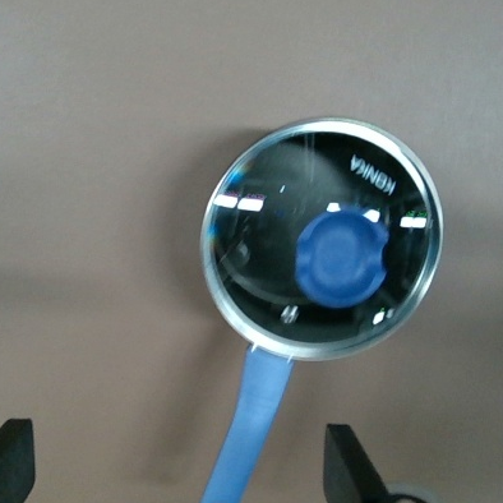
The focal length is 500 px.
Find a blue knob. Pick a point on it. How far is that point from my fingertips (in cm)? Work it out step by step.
Where the fingertips would meet: pixel (179, 451), depth ~ 16.4 cm
Blue knob: pixel (338, 255), depth ~ 30.3 cm
Ahead = object depth - fingertip depth = 30.3 - 16.4 = 13.9 cm
Right of the fingertips ~ 8.9 cm
Down from the fingertips ~ -6.8 cm
Total distance = sqrt(ahead**2 + right**2 + down**2) = sqrt(13.9**2 + 8.9**2 + (-6.8)**2) = 17.9 cm
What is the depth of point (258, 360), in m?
0.375
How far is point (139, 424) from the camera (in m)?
0.473
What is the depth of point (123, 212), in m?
0.425
